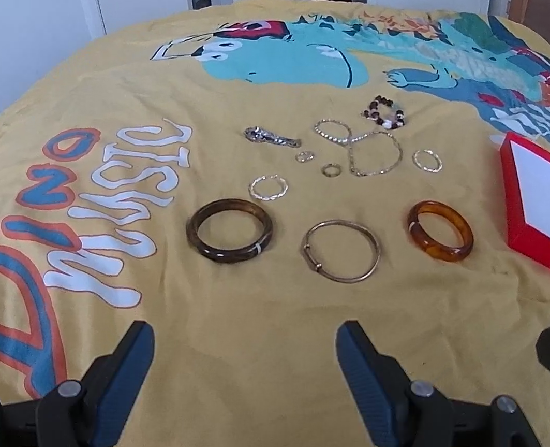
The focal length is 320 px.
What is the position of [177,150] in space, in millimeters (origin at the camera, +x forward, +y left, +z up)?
(369, 118, 90)

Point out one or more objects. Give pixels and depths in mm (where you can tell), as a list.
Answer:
- amber bangle (439, 232)
- dark brown bangle (228, 229)
- gold chain (375, 153)
- beaded bracelet (385, 111)
- thin gold bangle (341, 251)
- silver brooch (269, 136): 394 mm

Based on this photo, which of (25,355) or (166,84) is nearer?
(25,355)

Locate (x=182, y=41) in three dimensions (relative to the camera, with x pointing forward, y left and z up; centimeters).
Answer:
(71.5, 23.0, 48.5)

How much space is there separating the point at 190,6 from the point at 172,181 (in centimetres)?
175.3

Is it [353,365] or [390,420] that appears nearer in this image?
[390,420]

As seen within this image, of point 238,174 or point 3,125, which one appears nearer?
point 238,174

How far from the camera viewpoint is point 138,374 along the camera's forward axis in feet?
0.288

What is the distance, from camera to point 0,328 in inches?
7.64

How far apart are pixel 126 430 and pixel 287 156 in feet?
1.042

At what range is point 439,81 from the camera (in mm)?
537

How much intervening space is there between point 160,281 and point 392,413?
0.217m

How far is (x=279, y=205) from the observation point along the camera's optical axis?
1.020 feet

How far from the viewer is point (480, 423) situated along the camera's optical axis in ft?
0.195

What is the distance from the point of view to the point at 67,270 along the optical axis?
0.786 feet

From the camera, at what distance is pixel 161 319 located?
0.221 meters

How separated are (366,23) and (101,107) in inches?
31.26

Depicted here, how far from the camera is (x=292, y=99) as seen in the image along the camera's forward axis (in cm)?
45.3
